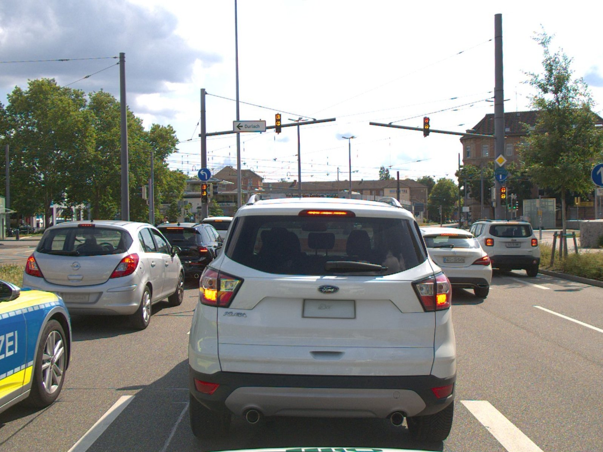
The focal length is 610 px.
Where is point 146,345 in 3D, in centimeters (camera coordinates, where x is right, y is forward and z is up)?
(-191, 752, -141)

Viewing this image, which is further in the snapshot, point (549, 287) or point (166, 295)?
point (549, 287)

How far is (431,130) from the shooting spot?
1119 inches

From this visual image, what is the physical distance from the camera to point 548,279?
1734 cm

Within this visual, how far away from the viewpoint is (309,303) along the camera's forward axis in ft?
11.8

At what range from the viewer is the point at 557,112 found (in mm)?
20344

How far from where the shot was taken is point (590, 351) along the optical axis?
7.43 metres

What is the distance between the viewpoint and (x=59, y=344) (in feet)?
16.9

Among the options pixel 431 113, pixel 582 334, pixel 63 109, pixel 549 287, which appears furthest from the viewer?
pixel 63 109

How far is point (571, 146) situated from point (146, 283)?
16.2 metres

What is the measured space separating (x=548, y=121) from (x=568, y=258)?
4.47 meters

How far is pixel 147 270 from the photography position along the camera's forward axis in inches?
343

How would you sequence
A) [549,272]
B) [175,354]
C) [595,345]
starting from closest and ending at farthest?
[175,354], [595,345], [549,272]

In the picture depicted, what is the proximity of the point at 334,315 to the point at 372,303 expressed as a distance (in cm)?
26

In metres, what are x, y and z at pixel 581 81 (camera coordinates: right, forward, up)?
(8.77, 19.01, 4.31)

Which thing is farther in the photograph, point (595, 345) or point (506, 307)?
point (506, 307)

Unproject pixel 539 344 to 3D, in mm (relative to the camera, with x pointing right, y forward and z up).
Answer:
(3072, 7881, -1462)

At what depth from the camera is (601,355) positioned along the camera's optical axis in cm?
732

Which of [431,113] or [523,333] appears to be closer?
[523,333]

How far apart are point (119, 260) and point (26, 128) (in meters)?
80.2

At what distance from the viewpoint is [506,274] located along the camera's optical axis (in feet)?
62.1

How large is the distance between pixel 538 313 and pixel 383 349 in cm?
808

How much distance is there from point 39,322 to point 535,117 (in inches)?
715
